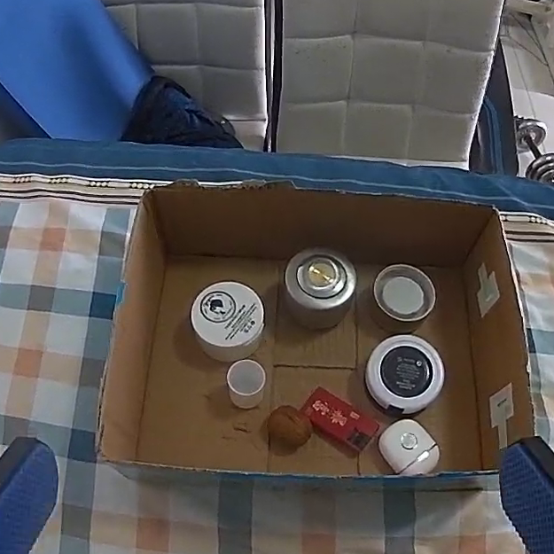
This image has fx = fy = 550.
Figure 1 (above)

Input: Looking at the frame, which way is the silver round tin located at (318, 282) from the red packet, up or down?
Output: up
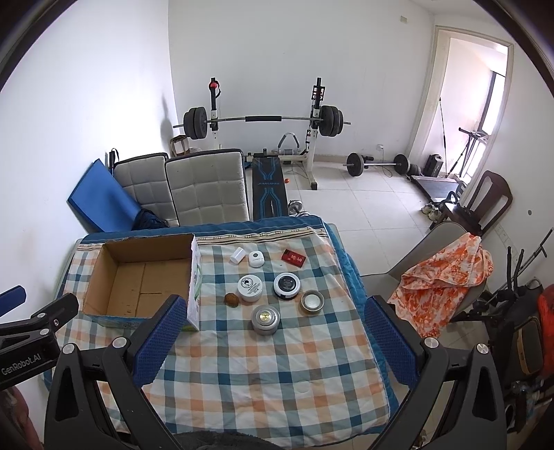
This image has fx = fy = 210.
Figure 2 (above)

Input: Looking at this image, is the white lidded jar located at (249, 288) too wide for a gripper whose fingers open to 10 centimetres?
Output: Nope.
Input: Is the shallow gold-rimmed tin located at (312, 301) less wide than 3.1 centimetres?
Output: Nope.
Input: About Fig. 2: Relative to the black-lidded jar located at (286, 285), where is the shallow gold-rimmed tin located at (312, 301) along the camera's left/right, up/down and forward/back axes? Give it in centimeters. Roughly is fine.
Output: 7 to the right, 4 down, 3 back
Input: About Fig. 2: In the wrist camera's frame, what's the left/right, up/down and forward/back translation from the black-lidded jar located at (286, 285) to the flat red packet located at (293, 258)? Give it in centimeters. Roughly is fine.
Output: 2 to the right, 7 up, 8 forward
